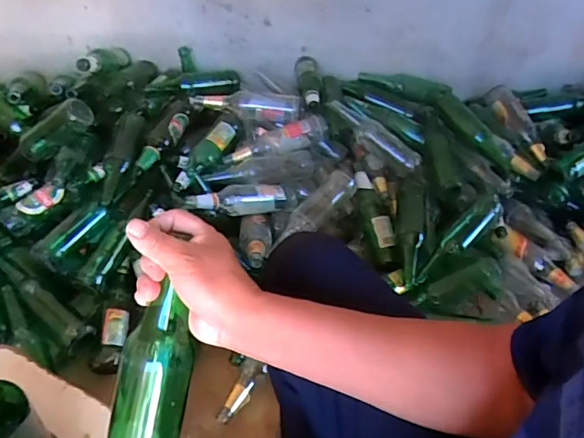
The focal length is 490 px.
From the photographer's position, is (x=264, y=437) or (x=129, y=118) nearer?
(x=264, y=437)

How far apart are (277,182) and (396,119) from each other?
375mm

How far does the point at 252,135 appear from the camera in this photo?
3.918 feet

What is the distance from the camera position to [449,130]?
123.2 cm

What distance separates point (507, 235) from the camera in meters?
1.139

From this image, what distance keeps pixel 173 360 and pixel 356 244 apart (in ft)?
2.438

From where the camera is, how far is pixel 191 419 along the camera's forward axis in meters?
0.893

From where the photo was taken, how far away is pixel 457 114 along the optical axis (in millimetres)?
1267

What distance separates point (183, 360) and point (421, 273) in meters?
0.650

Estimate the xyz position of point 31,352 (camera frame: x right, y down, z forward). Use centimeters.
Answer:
(-46.8, 23.9, 90.2)

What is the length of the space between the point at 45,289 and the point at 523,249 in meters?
1.031

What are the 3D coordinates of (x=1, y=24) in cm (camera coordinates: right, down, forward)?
(-67.8, -45.5, 115.9)

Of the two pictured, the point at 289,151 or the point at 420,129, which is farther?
the point at 420,129

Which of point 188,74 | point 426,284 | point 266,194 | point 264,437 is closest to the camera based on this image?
point 264,437

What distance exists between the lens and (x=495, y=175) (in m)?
1.167

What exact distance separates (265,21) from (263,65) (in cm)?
12.6

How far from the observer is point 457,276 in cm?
99.3

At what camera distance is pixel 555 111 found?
1355mm

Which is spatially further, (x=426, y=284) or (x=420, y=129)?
(x=420, y=129)

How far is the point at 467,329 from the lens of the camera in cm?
44.1

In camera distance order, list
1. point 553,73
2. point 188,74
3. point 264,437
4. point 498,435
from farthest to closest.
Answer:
point 553,73 > point 188,74 > point 264,437 > point 498,435

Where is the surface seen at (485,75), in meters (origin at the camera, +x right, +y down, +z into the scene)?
(0.600, -0.446, 1.512)

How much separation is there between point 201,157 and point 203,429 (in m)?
0.563
